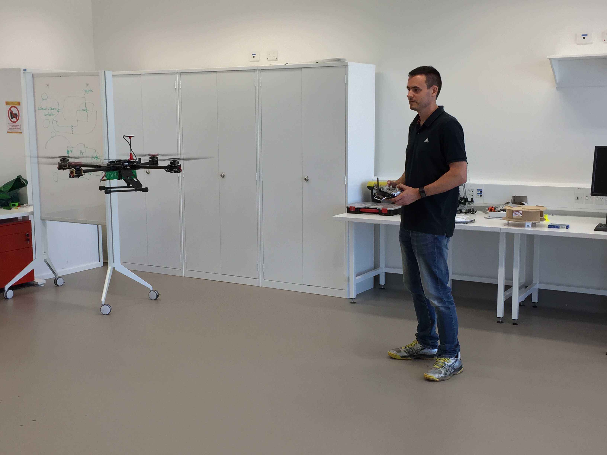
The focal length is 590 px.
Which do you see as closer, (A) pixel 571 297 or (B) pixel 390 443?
(B) pixel 390 443

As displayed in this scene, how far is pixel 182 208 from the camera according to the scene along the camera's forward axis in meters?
5.46

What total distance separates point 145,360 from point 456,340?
181 centimetres

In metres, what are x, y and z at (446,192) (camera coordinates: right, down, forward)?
(0.75, -0.18, 3.05)

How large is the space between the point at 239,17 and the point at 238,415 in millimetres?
4062

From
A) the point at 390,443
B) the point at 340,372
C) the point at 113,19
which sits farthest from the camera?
the point at 113,19

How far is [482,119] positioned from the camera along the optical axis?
4.62m

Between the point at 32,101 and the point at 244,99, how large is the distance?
5.75 feet

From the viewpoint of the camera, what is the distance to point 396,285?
5.17 meters

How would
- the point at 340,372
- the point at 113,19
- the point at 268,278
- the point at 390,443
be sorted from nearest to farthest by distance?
the point at 390,443 → the point at 340,372 → the point at 268,278 → the point at 113,19

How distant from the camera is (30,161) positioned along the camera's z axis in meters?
4.94

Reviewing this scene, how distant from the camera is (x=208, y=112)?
5.20 metres

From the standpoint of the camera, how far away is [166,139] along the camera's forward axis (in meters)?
5.42

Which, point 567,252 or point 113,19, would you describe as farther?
point 113,19

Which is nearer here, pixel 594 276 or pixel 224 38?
pixel 594 276

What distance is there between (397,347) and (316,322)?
2.44ft

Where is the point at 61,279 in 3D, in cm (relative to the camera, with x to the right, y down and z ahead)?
(-219, 47, 529)

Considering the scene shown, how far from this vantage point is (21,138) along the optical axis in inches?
211

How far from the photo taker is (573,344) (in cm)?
367

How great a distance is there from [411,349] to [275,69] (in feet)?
8.54

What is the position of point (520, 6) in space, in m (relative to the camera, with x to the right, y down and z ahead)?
(1.62, -1.65, 4.36)

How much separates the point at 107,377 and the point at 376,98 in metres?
3.18

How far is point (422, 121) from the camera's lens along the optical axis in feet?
10.3
